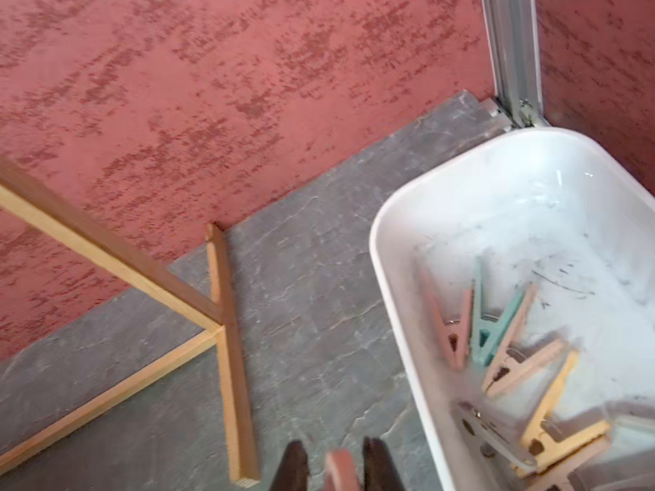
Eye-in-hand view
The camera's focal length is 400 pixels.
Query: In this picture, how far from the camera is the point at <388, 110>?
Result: 43.3 cm
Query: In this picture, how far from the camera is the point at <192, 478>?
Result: 34.1 cm
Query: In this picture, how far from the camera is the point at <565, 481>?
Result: 21.6 cm
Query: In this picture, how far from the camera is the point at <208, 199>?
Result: 46.3 cm
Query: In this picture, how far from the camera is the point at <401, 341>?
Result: 24.5 cm
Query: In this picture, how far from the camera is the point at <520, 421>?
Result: 24.8 cm
